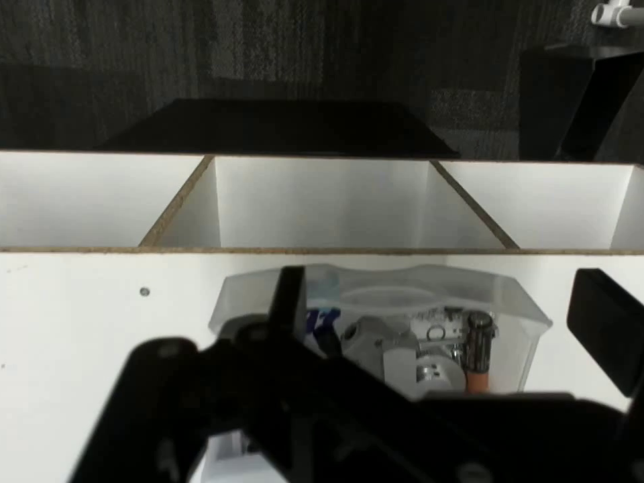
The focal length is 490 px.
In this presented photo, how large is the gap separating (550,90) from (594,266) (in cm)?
68.6

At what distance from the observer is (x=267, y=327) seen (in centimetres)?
11.8

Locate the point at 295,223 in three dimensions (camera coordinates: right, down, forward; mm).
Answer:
(-36, -25, 693)

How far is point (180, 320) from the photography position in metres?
0.41

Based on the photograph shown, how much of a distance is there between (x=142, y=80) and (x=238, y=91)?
8.01 inches

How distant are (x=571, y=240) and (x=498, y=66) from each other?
1.751 feet

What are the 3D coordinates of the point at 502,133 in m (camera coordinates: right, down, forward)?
(0.423, -0.254, 1.129)

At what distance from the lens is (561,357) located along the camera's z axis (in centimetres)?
43.6

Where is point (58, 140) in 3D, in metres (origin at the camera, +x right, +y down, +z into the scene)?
(-0.592, -0.227, 1.150)

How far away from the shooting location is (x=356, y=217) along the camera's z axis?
69.0 centimetres

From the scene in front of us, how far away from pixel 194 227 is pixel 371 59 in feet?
2.28

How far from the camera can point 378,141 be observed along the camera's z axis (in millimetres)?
759

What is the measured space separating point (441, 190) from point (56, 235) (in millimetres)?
520

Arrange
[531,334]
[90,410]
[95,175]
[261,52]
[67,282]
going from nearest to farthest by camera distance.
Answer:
[531,334], [67,282], [90,410], [95,175], [261,52]

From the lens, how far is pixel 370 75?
107.7 centimetres

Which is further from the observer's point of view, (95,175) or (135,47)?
(135,47)

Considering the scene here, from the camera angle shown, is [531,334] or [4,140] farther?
[4,140]

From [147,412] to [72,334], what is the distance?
36.4cm

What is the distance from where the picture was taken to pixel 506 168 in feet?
2.18

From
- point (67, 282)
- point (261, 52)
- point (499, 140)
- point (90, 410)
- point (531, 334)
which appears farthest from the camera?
point (499, 140)

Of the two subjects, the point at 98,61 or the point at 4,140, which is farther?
the point at 4,140

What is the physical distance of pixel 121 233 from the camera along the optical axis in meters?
0.69

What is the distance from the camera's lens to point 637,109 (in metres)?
1.12
